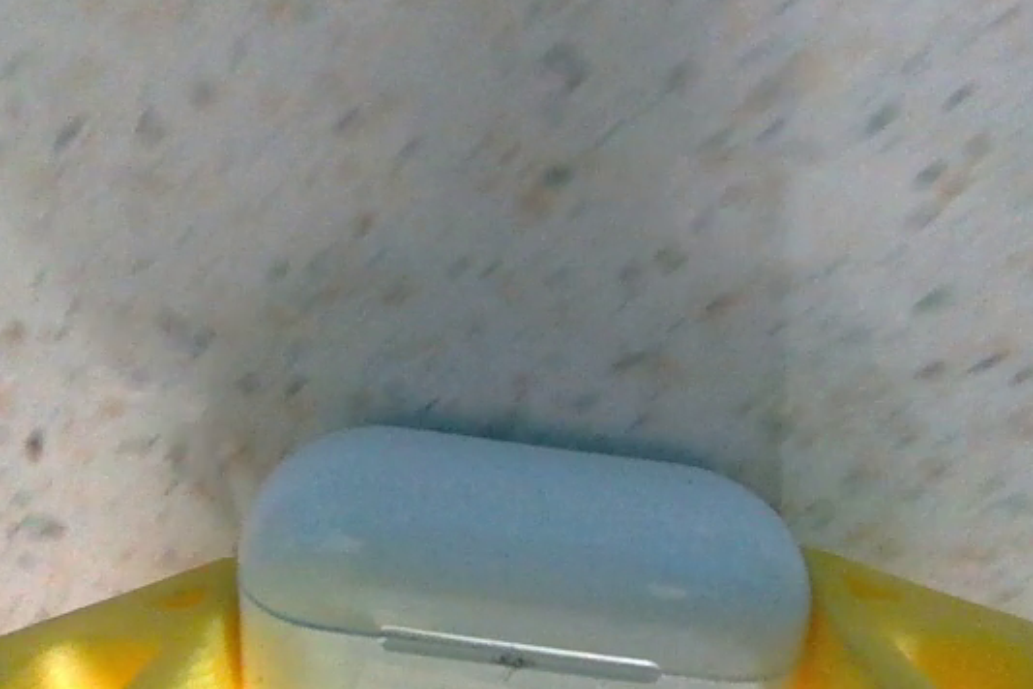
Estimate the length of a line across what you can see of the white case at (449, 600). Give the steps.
Physical size ≈ 5.6 cm
Endpoints: (242, 600), (807, 600)
Apparent size = 807 - 242 = 565 px
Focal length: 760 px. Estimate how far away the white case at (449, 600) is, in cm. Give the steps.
Depth = focal length × physical size / apparent size = 760 × 5.6 / 565 = 7.5 cm
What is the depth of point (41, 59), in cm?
7.7
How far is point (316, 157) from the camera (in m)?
0.079
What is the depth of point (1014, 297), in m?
0.079
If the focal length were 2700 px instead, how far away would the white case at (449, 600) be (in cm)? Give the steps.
Depth = focal length × physical size / apparent size = 2700 × 5.6 / 565 = 26.8 cm
